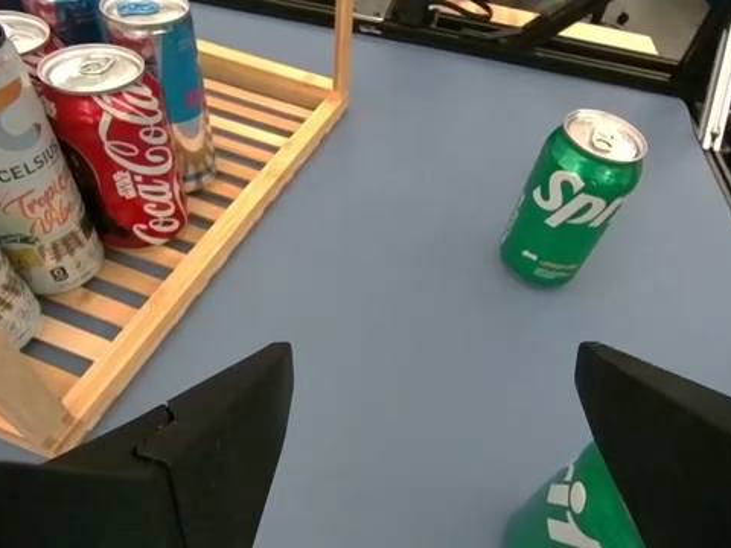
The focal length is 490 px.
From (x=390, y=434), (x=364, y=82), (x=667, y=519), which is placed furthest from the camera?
(x=364, y=82)

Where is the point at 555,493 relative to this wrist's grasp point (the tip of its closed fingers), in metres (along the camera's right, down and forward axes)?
(0.067, 0.075, 0.099)

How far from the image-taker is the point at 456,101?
0.544 meters

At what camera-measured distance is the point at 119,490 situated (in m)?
0.051

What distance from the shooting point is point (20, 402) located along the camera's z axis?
8.73 inches

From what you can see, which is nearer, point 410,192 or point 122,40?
point 122,40

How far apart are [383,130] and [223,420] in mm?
456

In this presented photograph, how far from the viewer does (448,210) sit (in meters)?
0.430

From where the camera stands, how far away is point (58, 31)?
0.325 m

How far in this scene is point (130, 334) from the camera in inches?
11.71

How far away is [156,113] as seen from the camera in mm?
302

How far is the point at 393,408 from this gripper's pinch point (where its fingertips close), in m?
0.207

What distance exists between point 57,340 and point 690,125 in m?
0.662

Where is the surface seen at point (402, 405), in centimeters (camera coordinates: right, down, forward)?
(2.4, 8.2, 30.7)

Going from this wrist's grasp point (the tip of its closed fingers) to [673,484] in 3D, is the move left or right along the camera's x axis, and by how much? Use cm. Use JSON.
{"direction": "right", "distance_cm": 3.2}

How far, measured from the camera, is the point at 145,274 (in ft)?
1.132

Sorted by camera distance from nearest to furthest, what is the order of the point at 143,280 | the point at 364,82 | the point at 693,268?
1. the point at 143,280
2. the point at 693,268
3. the point at 364,82

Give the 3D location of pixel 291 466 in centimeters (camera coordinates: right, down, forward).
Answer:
(-4.1, 10.8, 27.6)

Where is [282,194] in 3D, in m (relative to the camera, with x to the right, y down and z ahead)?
(-0.070, -0.068, 0.423)

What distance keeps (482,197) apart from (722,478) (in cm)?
39.8

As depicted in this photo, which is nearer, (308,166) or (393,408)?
(393,408)

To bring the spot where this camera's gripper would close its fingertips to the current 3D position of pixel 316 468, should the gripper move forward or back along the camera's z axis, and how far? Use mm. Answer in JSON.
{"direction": "forward", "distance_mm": 168}

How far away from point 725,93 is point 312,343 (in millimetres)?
533

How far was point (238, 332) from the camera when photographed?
0.330m

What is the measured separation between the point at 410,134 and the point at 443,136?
0.035m

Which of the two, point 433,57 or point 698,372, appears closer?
point 698,372

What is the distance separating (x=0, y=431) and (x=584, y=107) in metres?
0.602
